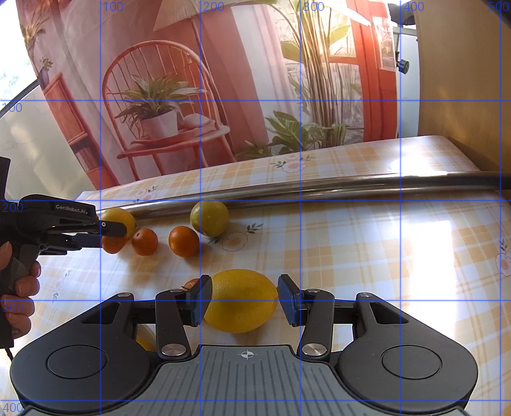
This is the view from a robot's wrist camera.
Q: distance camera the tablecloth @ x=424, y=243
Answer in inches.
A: roughly 7.8 in
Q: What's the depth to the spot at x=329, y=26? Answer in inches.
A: roughly 15.6 in
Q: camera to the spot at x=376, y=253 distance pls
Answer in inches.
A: roughly 8.4 in
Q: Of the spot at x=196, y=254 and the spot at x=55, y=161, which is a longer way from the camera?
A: the spot at x=55, y=161
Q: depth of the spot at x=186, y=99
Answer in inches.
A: roughly 24.5 in
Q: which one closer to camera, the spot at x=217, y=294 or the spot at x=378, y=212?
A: the spot at x=217, y=294
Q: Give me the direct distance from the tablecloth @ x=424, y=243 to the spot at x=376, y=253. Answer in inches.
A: roughly 2.3 in
